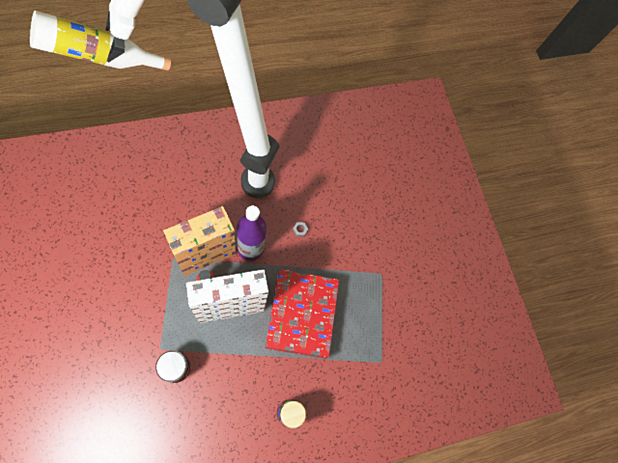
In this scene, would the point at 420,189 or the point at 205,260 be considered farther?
the point at 420,189

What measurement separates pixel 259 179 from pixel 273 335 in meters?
0.433

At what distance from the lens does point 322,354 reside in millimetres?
1294

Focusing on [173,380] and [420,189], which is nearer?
[173,380]

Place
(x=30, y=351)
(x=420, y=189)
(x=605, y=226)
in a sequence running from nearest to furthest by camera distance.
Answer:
(x=30, y=351) → (x=420, y=189) → (x=605, y=226)

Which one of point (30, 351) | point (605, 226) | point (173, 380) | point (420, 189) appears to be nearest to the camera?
point (173, 380)

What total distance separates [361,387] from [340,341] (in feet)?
0.436

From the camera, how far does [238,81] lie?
3.267 ft

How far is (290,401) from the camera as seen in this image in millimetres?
1184

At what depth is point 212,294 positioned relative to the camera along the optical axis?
108.9 cm

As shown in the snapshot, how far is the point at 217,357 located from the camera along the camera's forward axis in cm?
131.7

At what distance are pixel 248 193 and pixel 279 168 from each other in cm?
13.5

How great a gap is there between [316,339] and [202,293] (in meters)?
0.366

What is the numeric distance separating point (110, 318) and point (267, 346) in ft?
1.406

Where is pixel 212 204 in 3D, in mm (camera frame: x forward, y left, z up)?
(1450, 283, 78)

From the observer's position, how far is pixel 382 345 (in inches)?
54.46

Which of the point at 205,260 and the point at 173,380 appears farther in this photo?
the point at 205,260

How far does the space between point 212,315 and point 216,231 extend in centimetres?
22.9

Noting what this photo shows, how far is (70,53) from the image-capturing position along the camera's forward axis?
1.093 m

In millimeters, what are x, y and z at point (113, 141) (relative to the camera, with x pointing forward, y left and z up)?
(1473, 585, 270)

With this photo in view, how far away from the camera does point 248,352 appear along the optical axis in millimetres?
1328

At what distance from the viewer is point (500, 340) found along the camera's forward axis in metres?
1.433

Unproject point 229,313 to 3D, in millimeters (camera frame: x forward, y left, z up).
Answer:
(1285, 208, -215)
